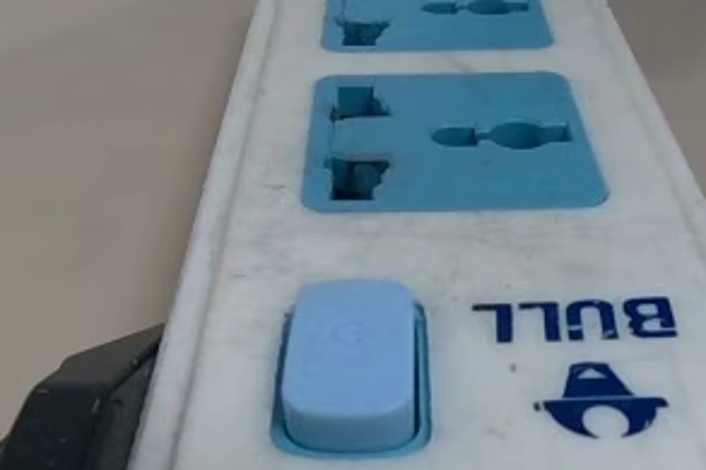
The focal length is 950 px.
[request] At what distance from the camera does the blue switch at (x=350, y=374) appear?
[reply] The blue switch at (x=350, y=374) is at a depth of 7.5 cm.
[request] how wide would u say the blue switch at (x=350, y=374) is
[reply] Side to side, the width of the blue switch at (x=350, y=374) is about 1.2 cm.
